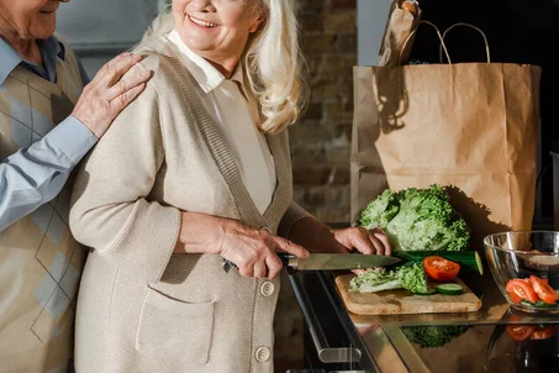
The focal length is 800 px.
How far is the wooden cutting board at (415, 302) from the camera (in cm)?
136.6
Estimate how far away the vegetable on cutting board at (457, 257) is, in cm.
152.8
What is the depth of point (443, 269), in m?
1.472
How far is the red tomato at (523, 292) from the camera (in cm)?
131.9
